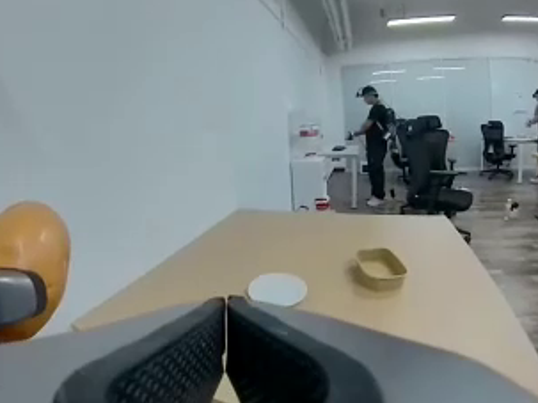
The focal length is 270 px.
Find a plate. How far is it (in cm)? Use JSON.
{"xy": [277, 288], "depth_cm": 64.7}
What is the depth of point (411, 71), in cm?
434.4
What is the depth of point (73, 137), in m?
0.584
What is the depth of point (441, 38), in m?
3.958
